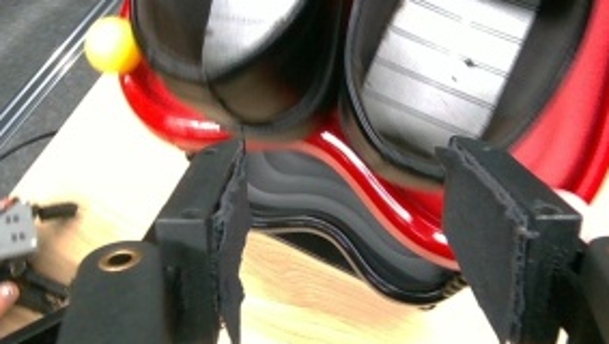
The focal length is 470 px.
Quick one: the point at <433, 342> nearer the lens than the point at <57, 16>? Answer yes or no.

Yes.

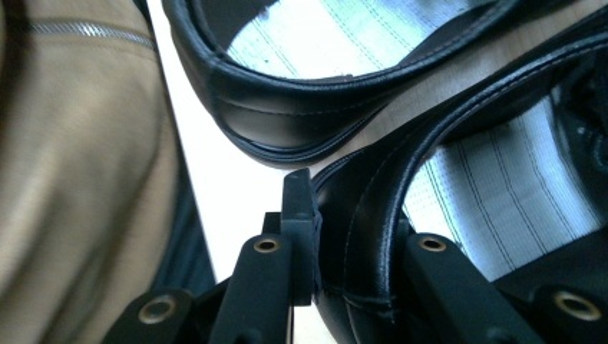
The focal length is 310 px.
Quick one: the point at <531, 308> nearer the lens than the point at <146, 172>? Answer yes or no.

Yes.

